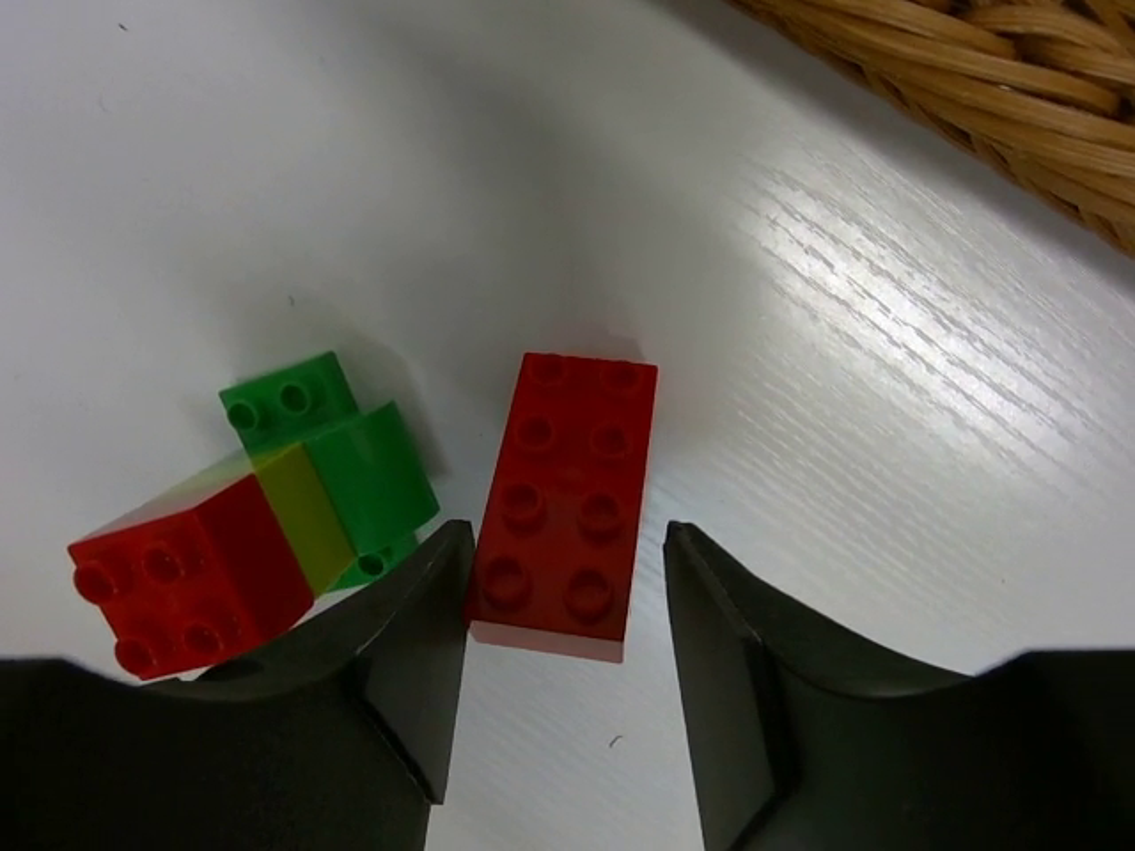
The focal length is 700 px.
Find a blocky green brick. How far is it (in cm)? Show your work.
Location: (273, 408)
Opposite edges: (232, 425), (347, 384)
Span in pixels = sqrt((347 - 232)^2 + (425 - 384)^2) = 122 px
Actual span ≈ 3.1 cm
Depth = focal length * actual span / span in pixels = 700 * 3.1 / 122 = 17.8 cm
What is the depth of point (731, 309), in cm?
16.3
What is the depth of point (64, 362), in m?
0.196
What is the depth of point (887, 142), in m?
0.147
